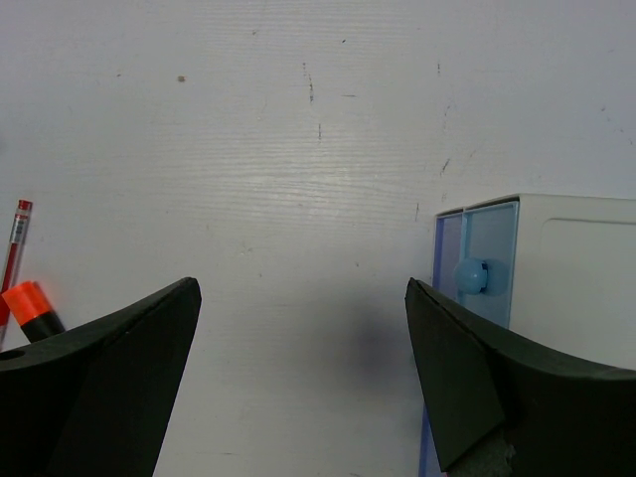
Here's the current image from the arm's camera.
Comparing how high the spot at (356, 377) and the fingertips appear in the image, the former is lower.
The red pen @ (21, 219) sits 32.4 centimeters from the gripper's fingertips.
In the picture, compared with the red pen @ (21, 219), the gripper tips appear lower.
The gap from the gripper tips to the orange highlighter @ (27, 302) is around 30.5 centimeters.
